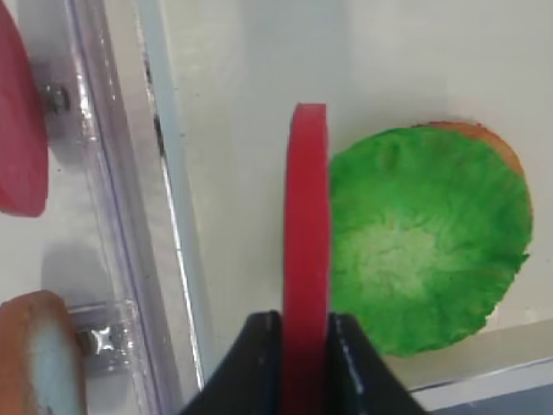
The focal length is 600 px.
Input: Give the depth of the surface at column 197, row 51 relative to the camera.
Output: 10.4 in
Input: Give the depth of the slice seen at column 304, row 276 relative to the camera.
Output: 4.1 in
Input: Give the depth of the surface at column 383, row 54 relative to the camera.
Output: 10.9 in
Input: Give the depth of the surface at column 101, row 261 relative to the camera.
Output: 11.2 in
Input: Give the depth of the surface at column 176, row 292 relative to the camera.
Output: 11.6 in
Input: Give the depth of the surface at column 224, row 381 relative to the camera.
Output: 3.5 in
